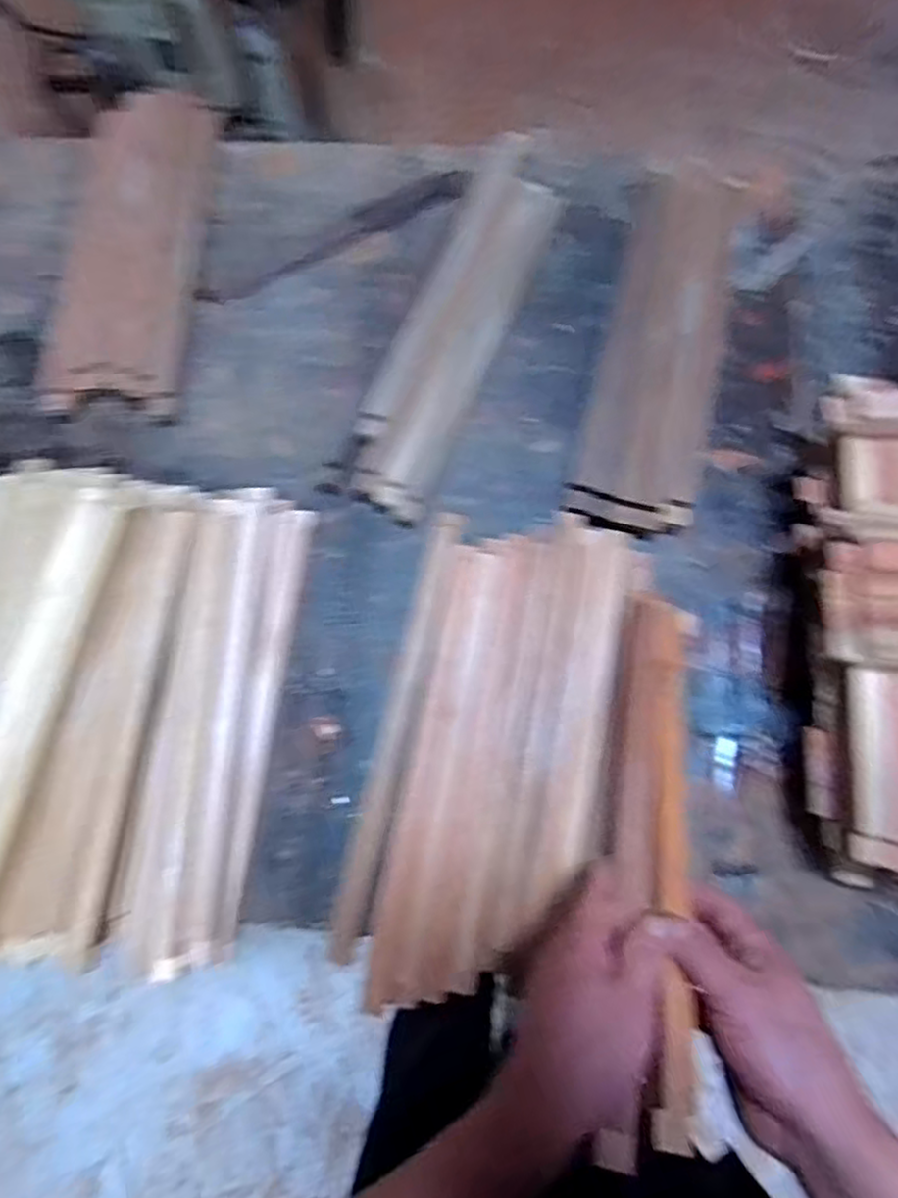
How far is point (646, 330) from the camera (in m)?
0.608
